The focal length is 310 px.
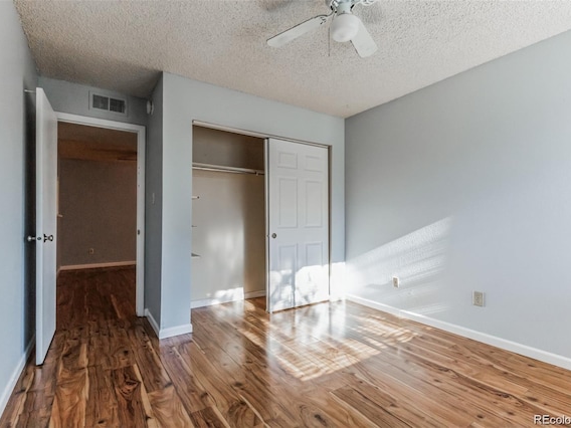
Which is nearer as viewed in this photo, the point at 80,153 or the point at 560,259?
the point at 560,259

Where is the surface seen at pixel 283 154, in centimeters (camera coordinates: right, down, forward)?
(-2, -73, 376)

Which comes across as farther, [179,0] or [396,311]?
[396,311]

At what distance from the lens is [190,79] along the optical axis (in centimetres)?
304

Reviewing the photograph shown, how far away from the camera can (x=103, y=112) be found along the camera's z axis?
3266 millimetres

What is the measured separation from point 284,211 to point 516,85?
97.5 inches

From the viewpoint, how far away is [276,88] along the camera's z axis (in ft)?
10.9

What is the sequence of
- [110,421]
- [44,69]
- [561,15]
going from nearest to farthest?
1. [110,421]
2. [561,15]
3. [44,69]

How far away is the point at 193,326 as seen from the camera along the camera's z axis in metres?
3.16

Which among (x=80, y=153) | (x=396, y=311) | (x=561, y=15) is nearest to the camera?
(x=561, y=15)

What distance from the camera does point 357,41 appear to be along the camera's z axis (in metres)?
1.97

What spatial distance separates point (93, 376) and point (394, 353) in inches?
90.2

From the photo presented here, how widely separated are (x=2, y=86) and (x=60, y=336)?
220cm

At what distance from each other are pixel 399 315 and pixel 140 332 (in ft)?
9.02

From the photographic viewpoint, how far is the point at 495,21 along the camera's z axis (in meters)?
2.20

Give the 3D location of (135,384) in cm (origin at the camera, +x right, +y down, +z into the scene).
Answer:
(-101, 114, 204)

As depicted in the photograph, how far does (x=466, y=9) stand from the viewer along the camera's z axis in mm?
2068

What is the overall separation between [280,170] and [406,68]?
1.67 m

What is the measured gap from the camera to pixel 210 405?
1.84m

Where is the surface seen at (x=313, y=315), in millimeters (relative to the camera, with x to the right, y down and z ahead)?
(312, 1165, 3535)

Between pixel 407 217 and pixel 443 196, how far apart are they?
1.49 feet

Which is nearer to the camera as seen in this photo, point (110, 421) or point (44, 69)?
point (110, 421)

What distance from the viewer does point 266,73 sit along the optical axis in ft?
9.75
